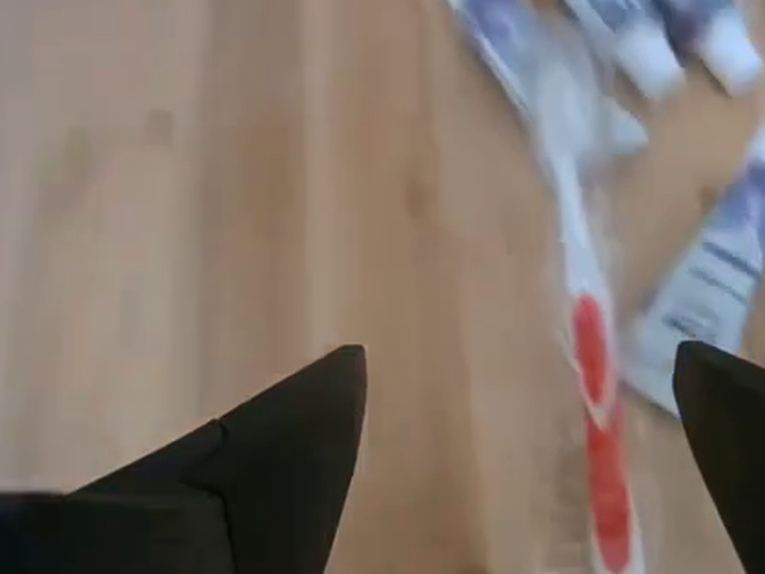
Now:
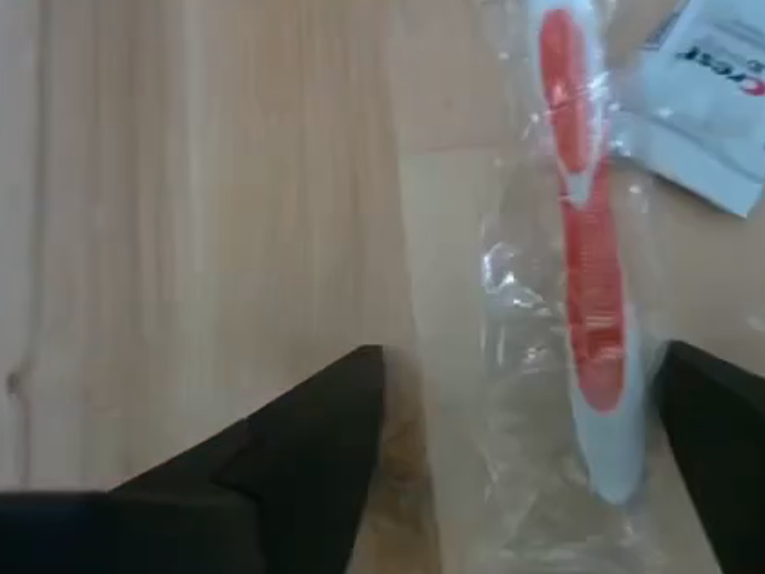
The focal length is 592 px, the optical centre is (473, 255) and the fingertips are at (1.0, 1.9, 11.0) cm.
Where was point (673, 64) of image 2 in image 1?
[657, 327]
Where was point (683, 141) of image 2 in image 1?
[666, 380]
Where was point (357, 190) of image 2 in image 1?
[442, 412]
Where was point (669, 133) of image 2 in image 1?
[657, 375]
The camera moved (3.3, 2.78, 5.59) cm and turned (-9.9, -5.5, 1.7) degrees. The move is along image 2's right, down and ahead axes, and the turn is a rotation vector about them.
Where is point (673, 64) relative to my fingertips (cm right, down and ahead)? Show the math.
In image 1: (657, 327)
Lens distortion: small
Without the rotation = (657, 327) rotated by (9.9, 5.5, -1.7) degrees = (721, 218)
Parallax in y = 218 − 64 = 154 px
Pixels from centre = 218 − 255 = -37 px
Depth = (focal length × move down − pixels from centre × move ahead) ÷ parallax = (592 × 2.78 − (-37) × 5.59) ÷ 154 = (1645.76 − (-206.83)) ÷ 154 = 1852.59 ÷ 154 = 12.0 cm
Right of the camera = (x − centre x) × depth ÷ focal length = (673 − 473) × 12.0 ÷ 592 = 4.1 cm
Down from the camera = (y − centre y) × depth ÷ focal length = (64 − 255) × 12.0 ÷ 592 = -3.9 cm
From the fingertips = (right, down, depth) − fingertips = (4.1, -3.9, 12.0) − (1.0, 1.9, 11.0) = (3.1, -5.8, 1.0) cm
Between the fingers? no
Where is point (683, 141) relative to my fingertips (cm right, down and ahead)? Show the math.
In image 1: (666, 380)
Lens distortion: small
Without the rotation = (666, 380) rotated by (9.9, 5.5, -1.7) degrees = (729, 272)
Parallax in y = 272 − 141 = 131 px
Pixels from centre = 272 − 255 = 17 px
Depth = (focal length × move down − pixels from centre × move ahead) ÷ parallax = (592 × 2.78 − 17 × 5.59) ÷ 131 = (1645.76 − 95.03) ÷ 131 = 1550.73 ÷ 131 = 11.8 cm
Right of the camera = (x − centre x) × depth ÷ focal length = (683 − 473) × 11.8 ÷ 592 = 4.2 cm
Down from the camera = (y − centre y) × depth ÷ focal length = (141 − 255) × 11.8 ÷ 592 = -2.3 cm
From the fingertips = (right, down, depth) − fingertips = (4.2, -2.3, 11.8) − (1.0, 1.9, 11.0) = (3.2, -4.2, 0.8) cm
Between the fingers? no
